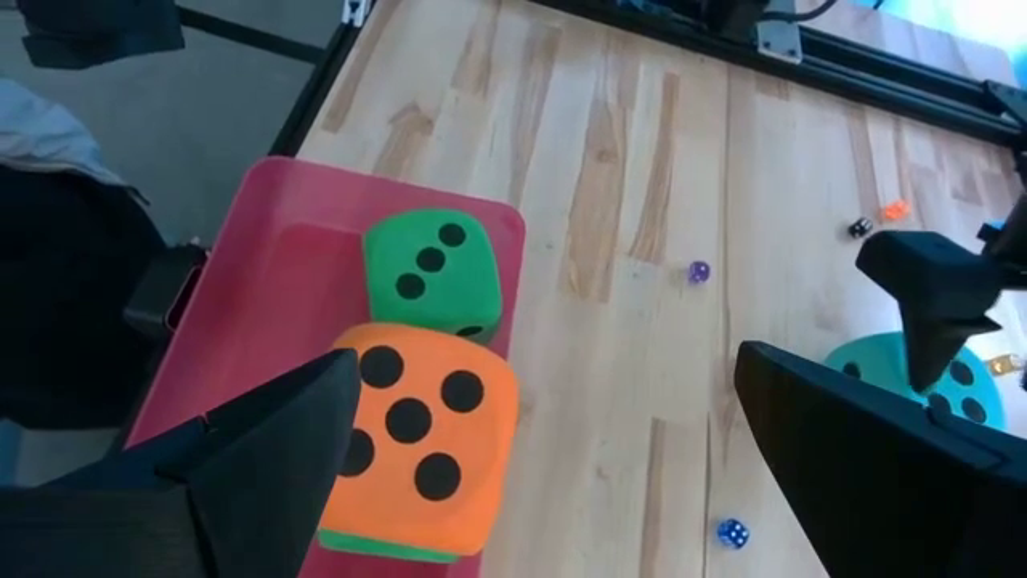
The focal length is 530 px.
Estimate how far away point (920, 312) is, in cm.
26.9
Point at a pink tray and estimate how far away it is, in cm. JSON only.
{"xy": [280, 297], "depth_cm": 37.0}
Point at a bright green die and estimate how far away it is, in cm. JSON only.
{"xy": [429, 257], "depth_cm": 31.3}
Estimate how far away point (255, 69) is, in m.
1.446
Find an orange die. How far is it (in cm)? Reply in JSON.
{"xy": [414, 498], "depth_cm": 18.6}
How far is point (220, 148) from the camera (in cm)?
131.6
